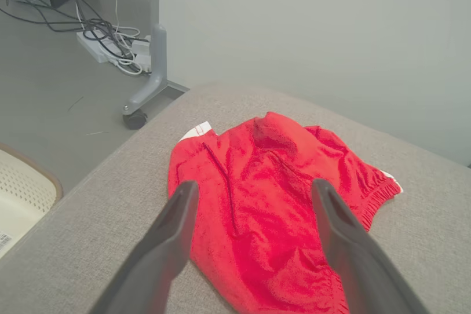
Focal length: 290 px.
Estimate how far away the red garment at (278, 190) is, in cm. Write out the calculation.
Physical span ≈ 17.2 cm
Edges: (234, 307), (303, 126)
Span in pixels = √((303 - 234)² + (307 - 126)²) = 194 px
Distance = focal length × physical span / span in pixels = 290 × 17.2 / 194 = 25.7 cm
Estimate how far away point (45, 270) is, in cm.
22.0
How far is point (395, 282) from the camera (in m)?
0.064
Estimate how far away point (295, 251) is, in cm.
22.4
